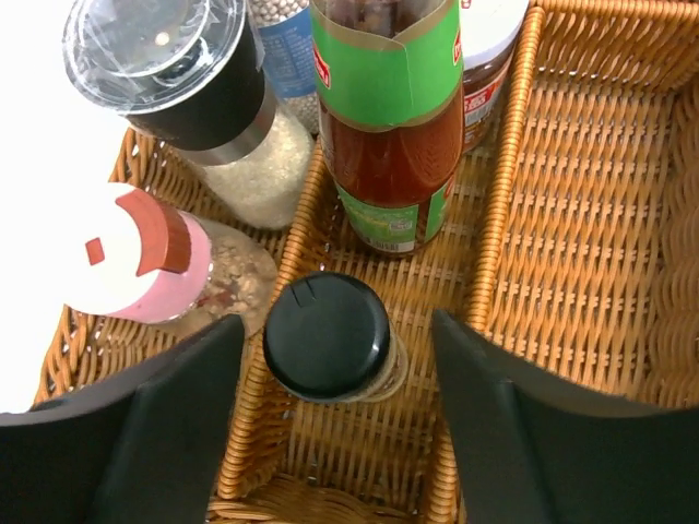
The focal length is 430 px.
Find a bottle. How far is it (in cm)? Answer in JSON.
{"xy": [173, 64], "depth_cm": 12.8}
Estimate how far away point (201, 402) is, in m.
0.10
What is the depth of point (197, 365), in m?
0.10
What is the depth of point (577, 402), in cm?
6.9
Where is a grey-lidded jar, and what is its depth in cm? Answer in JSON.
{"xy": [333, 346], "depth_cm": 13.0}
